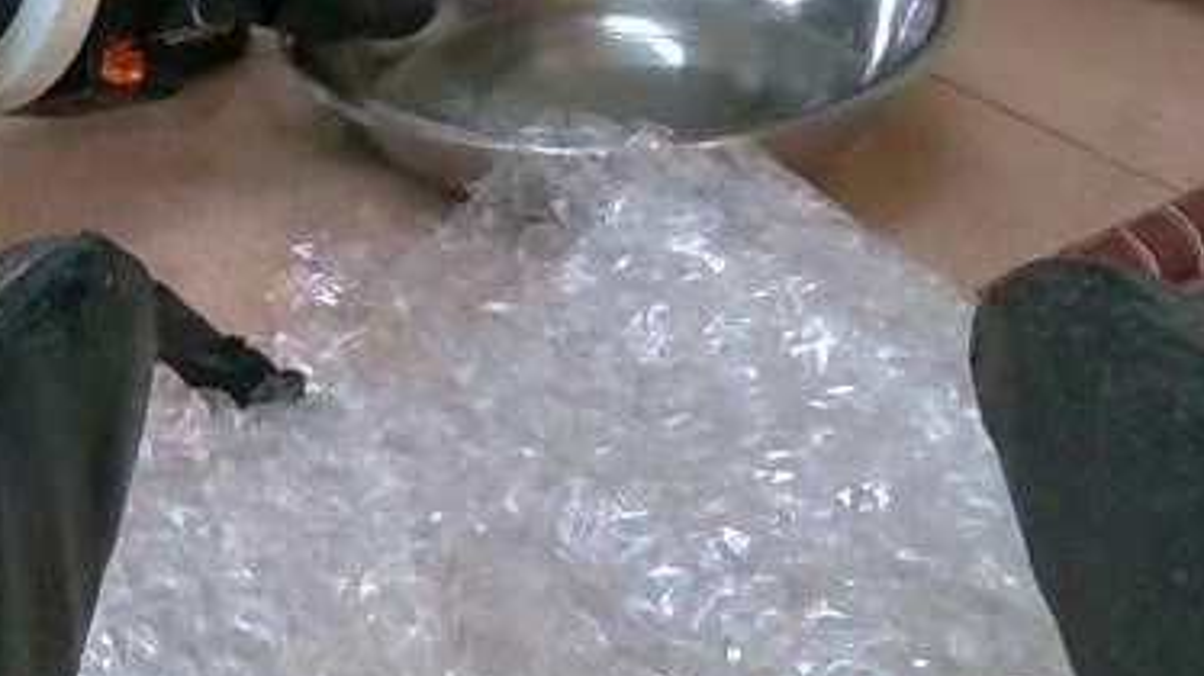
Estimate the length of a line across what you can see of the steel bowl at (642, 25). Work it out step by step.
Actual span ≈ 15.9 cm
Endpoints: (293, 45), (949, 9)
Span in pixels = sqrt((949 - 293)^2 + (45 - 9)^2) = 657 px
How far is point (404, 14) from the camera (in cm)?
32.9
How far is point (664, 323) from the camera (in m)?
0.196
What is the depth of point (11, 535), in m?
0.072
